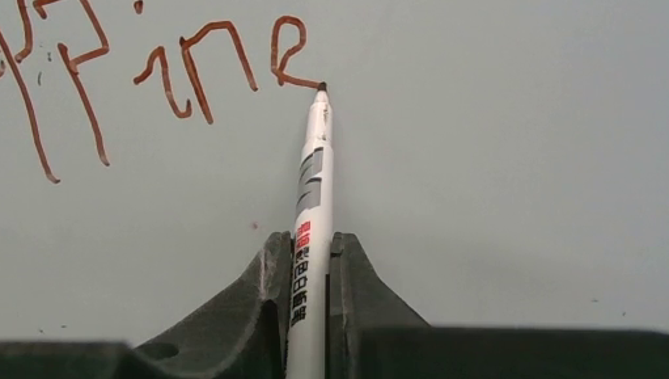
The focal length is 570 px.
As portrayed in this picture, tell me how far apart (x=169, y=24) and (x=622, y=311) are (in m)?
0.22

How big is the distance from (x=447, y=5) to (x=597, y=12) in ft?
0.18

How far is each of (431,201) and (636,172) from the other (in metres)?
0.08

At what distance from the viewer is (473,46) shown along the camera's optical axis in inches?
7.64

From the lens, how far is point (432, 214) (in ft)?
0.71

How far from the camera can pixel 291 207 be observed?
0.684ft

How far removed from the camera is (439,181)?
211 millimetres

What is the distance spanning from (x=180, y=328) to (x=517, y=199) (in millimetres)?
163

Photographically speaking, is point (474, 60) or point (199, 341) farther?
point (474, 60)

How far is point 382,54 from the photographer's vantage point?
0.19m

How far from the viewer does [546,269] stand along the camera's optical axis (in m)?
0.23

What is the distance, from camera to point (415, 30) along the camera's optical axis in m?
0.19

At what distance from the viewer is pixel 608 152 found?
0.21m

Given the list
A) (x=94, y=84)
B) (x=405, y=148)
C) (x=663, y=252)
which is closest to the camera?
(x=94, y=84)

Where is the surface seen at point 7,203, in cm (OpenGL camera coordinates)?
(-11.2, -0.5, -19.5)

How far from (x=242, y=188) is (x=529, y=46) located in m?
0.11

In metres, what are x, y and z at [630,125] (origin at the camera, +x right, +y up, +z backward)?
(0.112, 0.024, -0.212)

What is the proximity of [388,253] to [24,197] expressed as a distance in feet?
0.43

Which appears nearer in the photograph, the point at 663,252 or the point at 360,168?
the point at 360,168

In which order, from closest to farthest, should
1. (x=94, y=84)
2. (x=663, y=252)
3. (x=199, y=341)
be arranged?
(x=199, y=341)
(x=94, y=84)
(x=663, y=252)

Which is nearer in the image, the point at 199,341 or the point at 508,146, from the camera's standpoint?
the point at 199,341

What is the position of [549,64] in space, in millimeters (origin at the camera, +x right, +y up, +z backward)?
(76, 44, -200)

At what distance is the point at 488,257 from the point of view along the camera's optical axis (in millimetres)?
227
